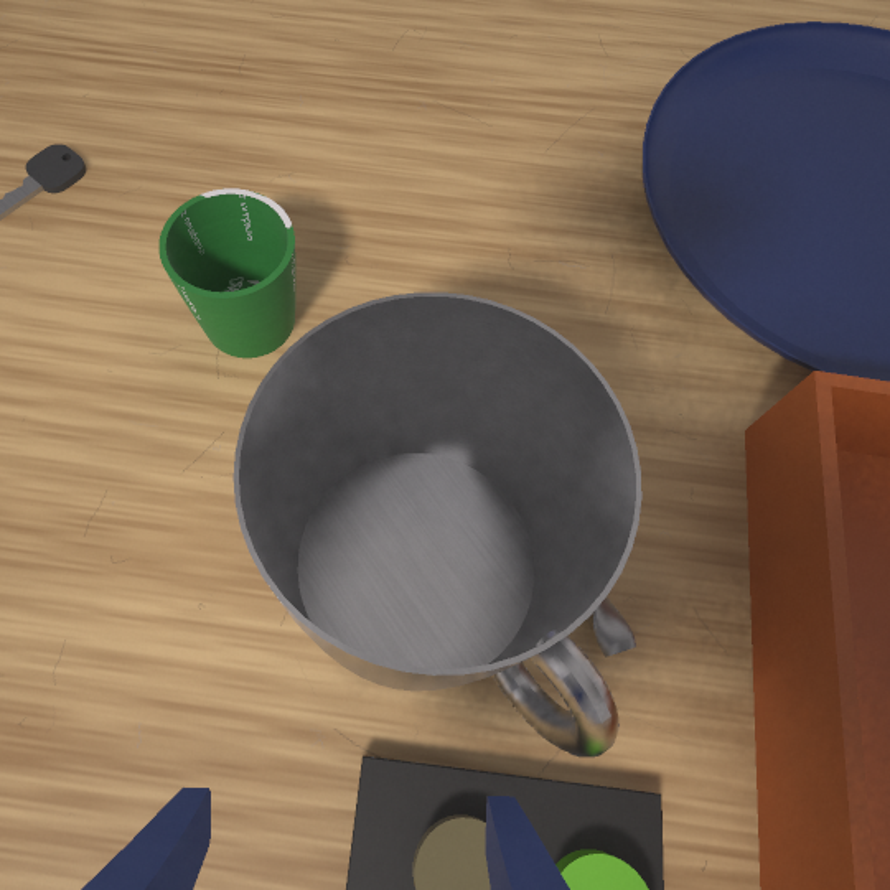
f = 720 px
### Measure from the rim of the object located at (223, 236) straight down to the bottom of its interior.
44 millimeters

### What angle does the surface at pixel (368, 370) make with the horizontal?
89°

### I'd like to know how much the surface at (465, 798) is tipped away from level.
0°

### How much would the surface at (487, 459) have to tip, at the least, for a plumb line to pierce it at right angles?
87°

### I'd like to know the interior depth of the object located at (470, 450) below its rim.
93 millimeters

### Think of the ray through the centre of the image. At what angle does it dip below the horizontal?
67°

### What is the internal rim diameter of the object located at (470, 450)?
87 millimeters

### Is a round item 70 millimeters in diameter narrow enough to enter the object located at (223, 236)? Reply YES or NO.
NO

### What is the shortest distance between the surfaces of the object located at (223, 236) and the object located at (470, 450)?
52 millimeters

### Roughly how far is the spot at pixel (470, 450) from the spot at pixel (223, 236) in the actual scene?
121 millimeters

